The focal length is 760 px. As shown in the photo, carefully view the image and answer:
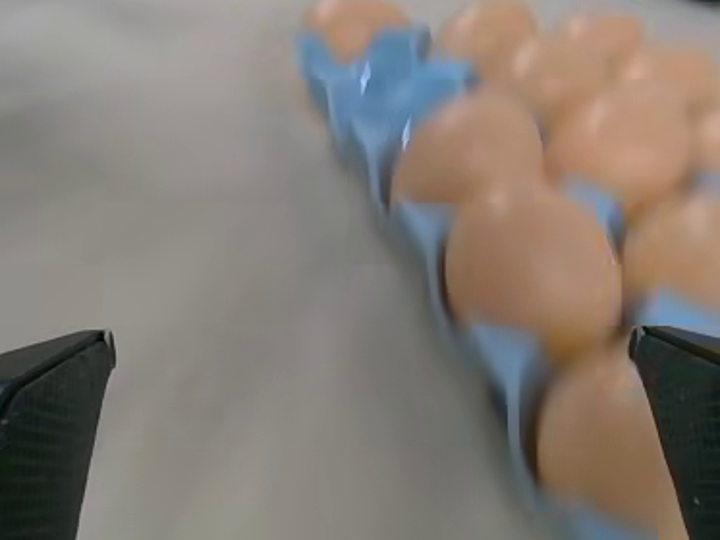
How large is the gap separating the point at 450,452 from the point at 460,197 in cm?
7.0

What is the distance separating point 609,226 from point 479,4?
0.14m

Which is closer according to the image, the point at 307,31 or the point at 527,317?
the point at 527,317

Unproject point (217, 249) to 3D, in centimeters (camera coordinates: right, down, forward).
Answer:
(-4.5, -0.6, 23.9)

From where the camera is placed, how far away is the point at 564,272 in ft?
0.59

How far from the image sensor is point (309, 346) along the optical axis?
0.21 meters

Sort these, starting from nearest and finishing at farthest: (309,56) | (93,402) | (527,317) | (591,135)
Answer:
(93,402), (527,317), (591,135), (309,56)

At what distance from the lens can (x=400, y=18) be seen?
33.5cm

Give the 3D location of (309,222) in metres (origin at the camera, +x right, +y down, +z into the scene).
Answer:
(-0.017, -0.016, 0.259)

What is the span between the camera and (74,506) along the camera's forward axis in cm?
8.5

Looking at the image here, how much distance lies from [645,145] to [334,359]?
113mm

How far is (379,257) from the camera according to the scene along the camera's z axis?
24.8 cm

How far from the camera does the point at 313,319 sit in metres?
0.22

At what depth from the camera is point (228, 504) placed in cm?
16.5

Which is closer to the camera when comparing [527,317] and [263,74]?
[527,317]

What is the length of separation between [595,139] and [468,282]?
0.254ft

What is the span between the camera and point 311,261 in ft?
0.79

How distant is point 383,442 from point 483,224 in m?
0.06

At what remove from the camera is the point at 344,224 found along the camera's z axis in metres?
0.26

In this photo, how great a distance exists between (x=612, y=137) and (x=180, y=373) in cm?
14.3

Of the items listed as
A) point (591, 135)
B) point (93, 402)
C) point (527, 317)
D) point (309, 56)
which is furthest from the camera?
point (309, 56)

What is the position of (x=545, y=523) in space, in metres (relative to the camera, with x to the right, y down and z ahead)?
(0.042, 0.058, 0.172)

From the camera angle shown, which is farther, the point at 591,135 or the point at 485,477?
the point at 591,135
